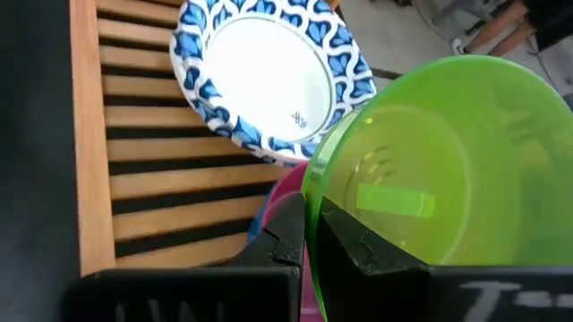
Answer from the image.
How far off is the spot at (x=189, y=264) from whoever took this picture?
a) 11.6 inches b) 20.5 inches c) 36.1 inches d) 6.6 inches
d

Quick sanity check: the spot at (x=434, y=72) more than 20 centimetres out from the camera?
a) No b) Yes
a

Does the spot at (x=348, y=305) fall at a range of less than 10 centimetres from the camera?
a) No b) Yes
b

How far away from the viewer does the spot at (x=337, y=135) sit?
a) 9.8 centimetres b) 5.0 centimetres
a

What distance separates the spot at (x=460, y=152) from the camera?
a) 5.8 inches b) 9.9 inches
a

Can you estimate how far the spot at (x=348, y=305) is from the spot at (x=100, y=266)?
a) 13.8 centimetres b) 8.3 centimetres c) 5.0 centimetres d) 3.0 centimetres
a

